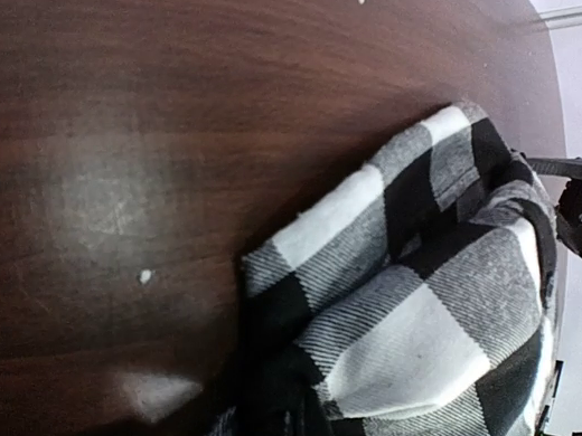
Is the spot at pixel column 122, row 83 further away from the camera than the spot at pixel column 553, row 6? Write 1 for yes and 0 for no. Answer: 0
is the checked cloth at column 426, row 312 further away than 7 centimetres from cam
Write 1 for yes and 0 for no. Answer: 1
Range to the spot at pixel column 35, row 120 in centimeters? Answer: It's 5.9 centimetres away.
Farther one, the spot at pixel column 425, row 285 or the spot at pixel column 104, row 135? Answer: The spot at pixel column 425, row 285 is the farther one.
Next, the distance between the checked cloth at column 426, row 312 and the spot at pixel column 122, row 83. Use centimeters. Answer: roughly 9.2 centimetres
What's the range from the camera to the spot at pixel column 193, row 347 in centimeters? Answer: Looks like 8.4 centimetres.
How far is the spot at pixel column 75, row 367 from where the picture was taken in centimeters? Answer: Looks like 6.4 centimetres.
